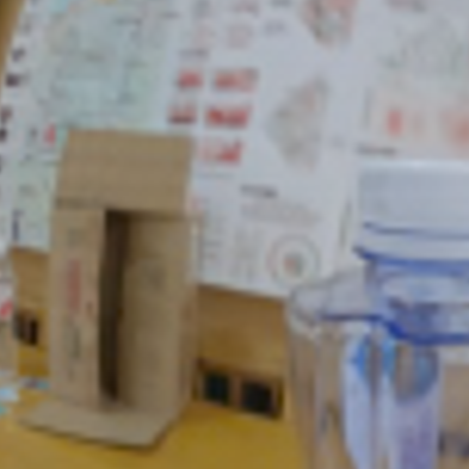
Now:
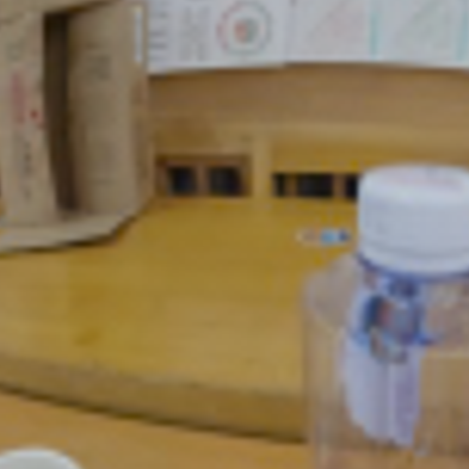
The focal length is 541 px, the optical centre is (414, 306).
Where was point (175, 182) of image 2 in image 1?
[211, 387]
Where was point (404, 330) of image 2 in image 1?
moved
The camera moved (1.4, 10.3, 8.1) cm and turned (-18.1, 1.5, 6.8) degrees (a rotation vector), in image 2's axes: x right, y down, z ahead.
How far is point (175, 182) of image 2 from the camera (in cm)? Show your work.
Same point in image 1: (211, 387)
Lens distortion: too large to triangulate
Depth by eye ≈ 80.6 cm
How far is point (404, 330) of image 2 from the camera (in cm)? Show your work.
Same point in image 1: it moved, so can't triangulate
Depth by eye ≈ 12.2 cm
